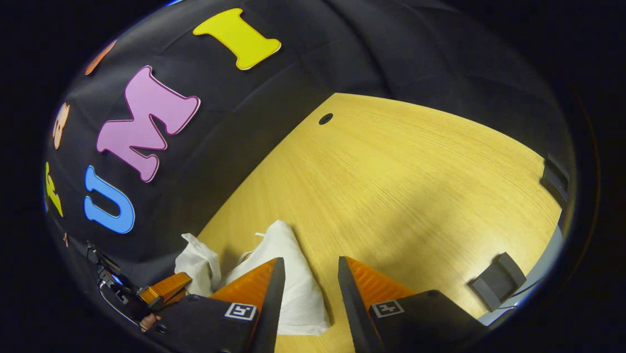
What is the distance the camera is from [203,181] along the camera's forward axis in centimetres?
56.0

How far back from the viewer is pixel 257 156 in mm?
632

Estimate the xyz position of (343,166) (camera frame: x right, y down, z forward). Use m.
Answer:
(0.061, -0.023, 0.347)

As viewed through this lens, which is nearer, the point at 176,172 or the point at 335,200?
the point at 335,200

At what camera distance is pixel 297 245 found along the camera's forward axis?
0.275 meters

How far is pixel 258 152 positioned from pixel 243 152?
60 mm

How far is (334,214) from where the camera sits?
286 millimetres

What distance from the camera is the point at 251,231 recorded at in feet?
1.376

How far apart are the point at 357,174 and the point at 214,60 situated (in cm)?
52.2

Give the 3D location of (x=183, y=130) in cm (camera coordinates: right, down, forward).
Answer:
(-38.9, -16.3, 41.7)

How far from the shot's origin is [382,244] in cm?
20.0

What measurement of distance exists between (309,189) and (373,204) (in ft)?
0.517

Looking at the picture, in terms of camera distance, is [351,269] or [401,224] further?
[401,224]

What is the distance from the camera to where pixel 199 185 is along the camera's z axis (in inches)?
21.98

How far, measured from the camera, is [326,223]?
28.5cm

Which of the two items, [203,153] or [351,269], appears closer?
[351,269]

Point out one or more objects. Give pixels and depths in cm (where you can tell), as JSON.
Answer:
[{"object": "rumpled mound", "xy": [290, 268], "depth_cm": 23.0}, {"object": "table", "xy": [396, 168]}]

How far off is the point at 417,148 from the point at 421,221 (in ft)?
0.447
